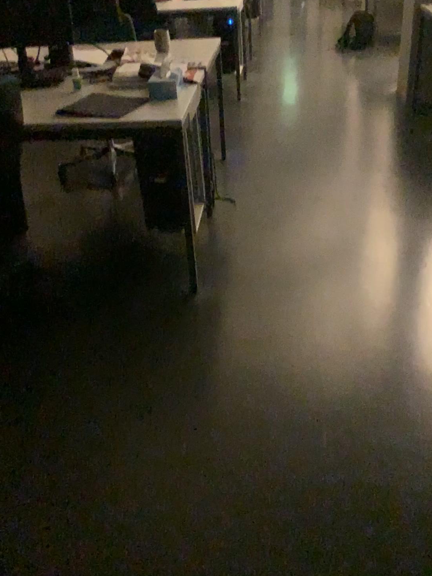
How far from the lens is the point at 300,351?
7.29 feet

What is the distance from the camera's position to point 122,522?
1645mm

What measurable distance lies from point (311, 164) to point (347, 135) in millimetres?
628

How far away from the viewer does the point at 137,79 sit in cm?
274

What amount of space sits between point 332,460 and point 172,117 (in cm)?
138

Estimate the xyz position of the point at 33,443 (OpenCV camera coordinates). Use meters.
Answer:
(-0.55, 0.47, 1.92)

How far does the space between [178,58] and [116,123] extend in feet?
3.28

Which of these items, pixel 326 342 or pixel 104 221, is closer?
pixel 326 342

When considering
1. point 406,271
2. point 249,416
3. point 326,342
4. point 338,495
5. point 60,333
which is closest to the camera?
point 338,495

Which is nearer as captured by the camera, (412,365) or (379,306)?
(412,365)

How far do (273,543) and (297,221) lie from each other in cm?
187

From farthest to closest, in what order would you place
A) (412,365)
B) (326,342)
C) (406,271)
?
(406,271) > (326,342) > (412,365)

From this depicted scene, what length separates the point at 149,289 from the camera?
8.73ft

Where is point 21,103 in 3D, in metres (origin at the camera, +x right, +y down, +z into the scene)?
(-0.81, -0.77, 2.59)

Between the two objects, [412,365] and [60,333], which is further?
[60,333]

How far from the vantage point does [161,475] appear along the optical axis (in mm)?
1775

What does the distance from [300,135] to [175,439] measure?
2.99 m

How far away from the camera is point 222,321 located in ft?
7.93

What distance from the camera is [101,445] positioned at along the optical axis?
6.19 ft

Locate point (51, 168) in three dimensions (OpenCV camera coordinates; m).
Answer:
(-1.07, -0.78, 4.06)

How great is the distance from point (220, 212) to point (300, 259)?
674 millimetres

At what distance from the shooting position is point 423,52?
14.7 ft

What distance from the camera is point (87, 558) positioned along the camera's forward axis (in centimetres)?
156
